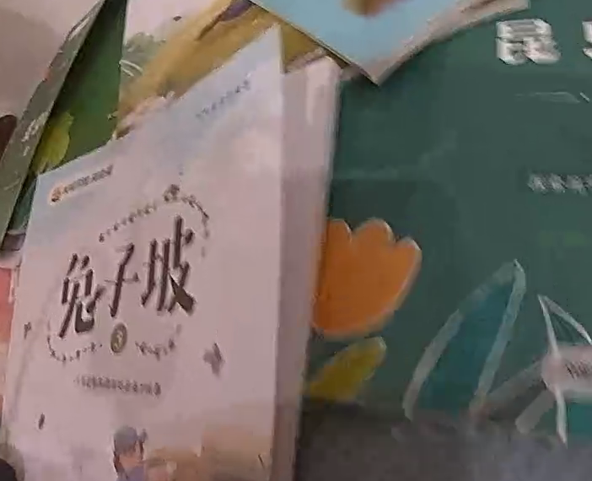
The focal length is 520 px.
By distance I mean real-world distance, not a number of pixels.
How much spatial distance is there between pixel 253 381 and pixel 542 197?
0.292ft

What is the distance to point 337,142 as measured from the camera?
0.516ft

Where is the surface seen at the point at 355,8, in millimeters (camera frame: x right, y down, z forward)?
(22, -84, 171)

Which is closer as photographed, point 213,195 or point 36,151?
point 213,195

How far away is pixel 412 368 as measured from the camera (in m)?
0.115

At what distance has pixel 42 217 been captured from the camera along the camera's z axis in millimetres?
257

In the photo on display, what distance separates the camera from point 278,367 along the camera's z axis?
134 mm

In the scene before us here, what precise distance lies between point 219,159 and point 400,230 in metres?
0.075

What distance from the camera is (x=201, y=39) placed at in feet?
0.751

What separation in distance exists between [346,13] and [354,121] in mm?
48

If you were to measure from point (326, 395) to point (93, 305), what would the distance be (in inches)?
4.62

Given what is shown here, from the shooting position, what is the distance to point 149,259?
0.608 feet

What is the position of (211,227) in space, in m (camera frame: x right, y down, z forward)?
(-0.027, -0.005, 0.169)

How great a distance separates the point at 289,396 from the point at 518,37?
0.403 ft

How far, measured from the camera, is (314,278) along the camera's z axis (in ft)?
0.458

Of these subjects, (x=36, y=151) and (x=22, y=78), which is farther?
(x=22, y=78)

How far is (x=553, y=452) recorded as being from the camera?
92mm

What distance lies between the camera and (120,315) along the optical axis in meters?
0.185

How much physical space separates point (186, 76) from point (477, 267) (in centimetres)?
15.8

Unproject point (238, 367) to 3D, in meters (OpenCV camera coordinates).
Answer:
(-0.016, 0.035, 0.142)

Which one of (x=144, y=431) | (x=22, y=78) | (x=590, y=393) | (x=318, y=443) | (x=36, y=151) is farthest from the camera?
(x=22, y=78)

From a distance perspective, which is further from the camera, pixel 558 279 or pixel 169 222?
pixel 169 222

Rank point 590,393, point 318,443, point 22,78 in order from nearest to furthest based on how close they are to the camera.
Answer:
point 590,393
point 318,443
point 22,78
